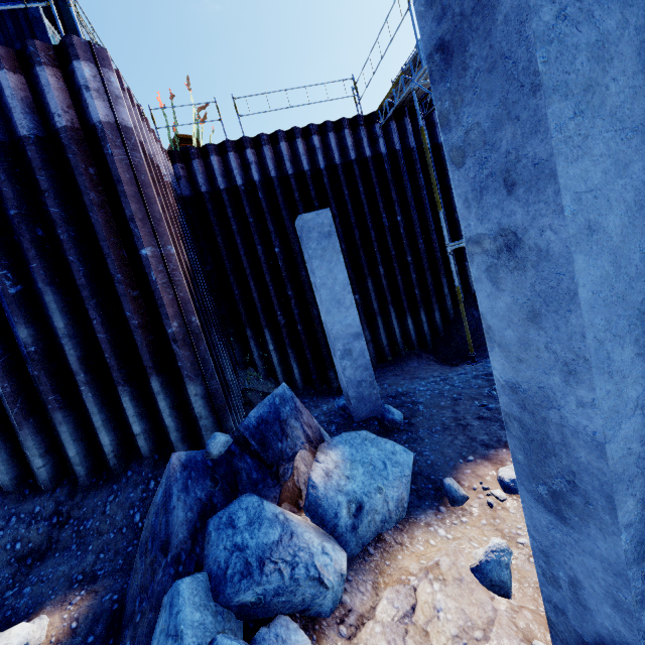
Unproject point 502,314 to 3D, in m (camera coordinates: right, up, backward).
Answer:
(0.96, 0.04, -1.71)

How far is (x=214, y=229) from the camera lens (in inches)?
358

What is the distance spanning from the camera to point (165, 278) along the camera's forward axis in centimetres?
536

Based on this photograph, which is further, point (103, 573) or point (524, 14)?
point (103, 573)

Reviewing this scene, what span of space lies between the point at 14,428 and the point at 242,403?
437 cm

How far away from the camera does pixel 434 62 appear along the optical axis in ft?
5.39

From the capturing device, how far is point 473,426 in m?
5.64

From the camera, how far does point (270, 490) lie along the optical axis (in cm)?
385

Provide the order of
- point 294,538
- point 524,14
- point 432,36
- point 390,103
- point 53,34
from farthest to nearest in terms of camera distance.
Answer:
point 390,103 > point 53,34 > point 294,538 > point 432,36 > point 524,14

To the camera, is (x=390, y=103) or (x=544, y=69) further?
(x=390, y=103)

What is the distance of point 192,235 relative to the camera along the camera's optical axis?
8.84 meters

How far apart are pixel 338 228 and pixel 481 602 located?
8.90 meters

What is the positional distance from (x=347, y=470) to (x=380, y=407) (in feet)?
9.33

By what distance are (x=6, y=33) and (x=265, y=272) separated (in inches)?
282

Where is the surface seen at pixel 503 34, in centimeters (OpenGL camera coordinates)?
(71, 112, -126)

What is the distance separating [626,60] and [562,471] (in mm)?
1803

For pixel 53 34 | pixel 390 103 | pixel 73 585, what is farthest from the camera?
pixel 390 103

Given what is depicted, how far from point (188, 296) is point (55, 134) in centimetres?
303

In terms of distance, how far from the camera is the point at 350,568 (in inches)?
127

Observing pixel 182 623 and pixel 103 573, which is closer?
pixel 182 623

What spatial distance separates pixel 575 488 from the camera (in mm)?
1583

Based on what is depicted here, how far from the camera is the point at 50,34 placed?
6.84 meters

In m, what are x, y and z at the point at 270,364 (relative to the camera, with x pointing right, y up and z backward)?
(-1.58, -1.27, -9.81)
